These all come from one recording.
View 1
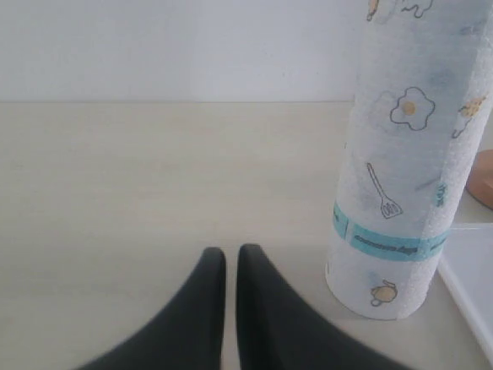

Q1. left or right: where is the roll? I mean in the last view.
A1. right

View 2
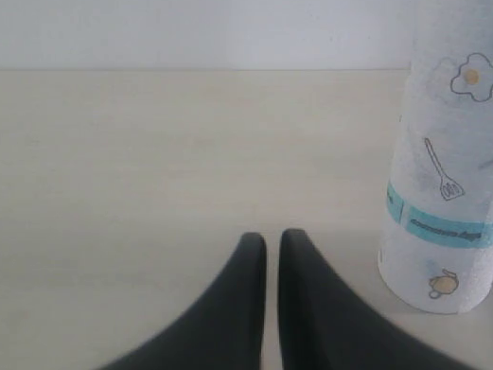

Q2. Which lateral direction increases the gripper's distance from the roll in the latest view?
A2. left

